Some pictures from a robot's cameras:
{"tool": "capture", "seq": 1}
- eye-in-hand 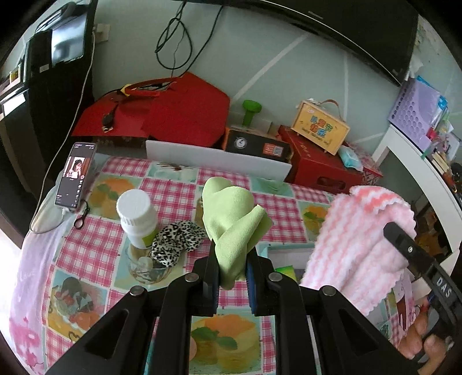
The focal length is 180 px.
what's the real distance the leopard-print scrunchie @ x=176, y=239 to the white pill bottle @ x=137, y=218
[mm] roughly 85 mm
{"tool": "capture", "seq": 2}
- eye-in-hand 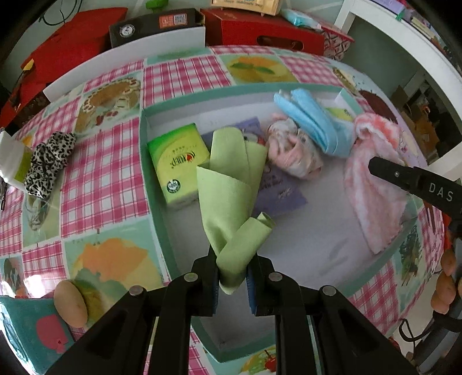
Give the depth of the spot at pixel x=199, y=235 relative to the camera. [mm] roughly 139 mm
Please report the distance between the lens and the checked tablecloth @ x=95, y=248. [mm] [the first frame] roughly 234 mm
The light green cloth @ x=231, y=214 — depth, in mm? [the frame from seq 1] roughly 111 mm
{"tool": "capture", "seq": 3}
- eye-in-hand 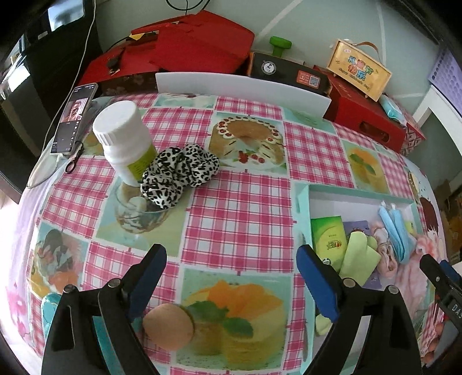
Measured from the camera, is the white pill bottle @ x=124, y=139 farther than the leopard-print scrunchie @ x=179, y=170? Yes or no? no
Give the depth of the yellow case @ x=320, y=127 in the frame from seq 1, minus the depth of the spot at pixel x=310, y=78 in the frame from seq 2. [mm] 308 mm
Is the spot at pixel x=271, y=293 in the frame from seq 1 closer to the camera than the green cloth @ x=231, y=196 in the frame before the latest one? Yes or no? yes
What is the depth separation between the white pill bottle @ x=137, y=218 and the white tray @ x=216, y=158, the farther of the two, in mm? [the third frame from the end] roughly 251 mm
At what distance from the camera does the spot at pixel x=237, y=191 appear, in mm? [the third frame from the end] roughly 118 mm
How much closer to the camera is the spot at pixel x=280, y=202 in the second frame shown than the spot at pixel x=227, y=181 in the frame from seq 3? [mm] 86 mm
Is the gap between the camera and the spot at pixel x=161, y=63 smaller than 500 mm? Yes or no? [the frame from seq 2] yes
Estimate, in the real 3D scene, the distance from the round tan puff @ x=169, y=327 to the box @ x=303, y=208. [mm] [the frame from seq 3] roughly 191 mm
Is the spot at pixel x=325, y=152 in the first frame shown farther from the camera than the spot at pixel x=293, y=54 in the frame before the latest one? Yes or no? yes
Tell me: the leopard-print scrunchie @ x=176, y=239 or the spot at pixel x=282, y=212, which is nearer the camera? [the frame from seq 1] the leopard-print scrunchie @ x=176, y=239
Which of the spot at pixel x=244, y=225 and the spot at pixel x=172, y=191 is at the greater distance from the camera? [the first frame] the spot at pixel x=172, y=191
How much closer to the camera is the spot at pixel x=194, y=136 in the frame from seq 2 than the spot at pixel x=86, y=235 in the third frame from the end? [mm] 104 mm
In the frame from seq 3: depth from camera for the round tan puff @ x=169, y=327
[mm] roughly 126 mm
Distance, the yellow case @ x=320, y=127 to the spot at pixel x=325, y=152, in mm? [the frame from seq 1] roughly 100 mm
